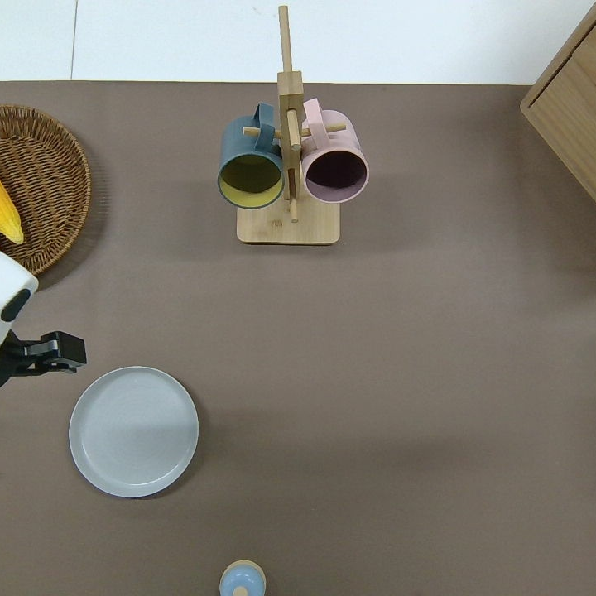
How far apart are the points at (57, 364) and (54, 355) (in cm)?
5.0
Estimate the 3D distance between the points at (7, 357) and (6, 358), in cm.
0.2
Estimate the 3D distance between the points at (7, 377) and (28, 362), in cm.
3.1
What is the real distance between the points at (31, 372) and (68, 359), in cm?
3.8
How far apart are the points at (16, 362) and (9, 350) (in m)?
0.018
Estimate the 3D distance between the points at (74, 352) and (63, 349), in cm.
1.9
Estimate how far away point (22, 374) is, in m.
0.556
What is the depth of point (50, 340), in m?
0.548
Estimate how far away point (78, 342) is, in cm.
59.1
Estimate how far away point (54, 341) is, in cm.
54.8
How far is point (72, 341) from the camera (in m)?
0.577
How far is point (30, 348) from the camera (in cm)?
54.8
